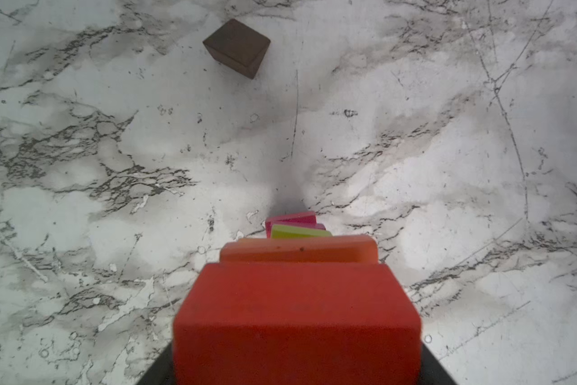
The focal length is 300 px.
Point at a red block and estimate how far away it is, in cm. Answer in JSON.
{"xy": [297, 338], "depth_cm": 7.1}
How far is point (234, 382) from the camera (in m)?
0.07
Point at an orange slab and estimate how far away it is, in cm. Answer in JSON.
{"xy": [355, 248], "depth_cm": 12.3}
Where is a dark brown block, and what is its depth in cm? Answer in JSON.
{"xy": [237, 46], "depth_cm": 18.1}
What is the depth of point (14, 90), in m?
0.20
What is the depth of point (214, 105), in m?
0.20
